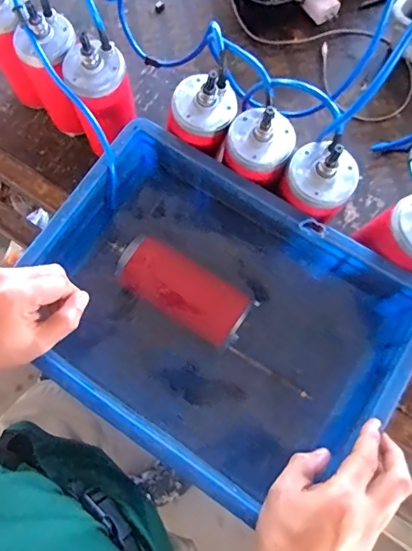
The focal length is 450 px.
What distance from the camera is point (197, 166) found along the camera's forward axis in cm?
53.3

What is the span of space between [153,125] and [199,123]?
0.202ft

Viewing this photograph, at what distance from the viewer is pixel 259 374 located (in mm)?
535

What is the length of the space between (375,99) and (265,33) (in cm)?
22.0

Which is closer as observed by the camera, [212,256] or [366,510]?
[366,510]

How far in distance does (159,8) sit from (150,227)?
415 mm

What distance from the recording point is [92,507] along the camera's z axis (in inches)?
16.18

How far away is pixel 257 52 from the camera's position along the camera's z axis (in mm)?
723

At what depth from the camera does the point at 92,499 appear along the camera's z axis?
0.418 m

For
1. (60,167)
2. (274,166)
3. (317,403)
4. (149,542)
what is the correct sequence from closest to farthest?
(149,542) < (274,166) < (317,403) < (60,167)

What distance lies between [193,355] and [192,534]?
2.786 ft

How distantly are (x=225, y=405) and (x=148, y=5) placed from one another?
24.87 inches

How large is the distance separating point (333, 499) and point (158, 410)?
8.69 inches

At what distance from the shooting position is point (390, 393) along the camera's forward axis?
461 mm

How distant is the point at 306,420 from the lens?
0.510 metres

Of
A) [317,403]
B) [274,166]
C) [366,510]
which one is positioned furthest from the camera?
[317,403]

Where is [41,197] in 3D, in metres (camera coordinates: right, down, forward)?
(-0.244, -0.116, 0.653)

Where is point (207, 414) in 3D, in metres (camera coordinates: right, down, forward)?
(0.000, 0.158, 0.530)

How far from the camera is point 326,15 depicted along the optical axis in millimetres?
712

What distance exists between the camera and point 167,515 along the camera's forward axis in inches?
48.05

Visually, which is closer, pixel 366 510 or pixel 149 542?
pixel 366 510

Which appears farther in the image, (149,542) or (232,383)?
(232,383)

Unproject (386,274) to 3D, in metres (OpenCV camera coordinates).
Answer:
(0.191, -0.002, 0.498)
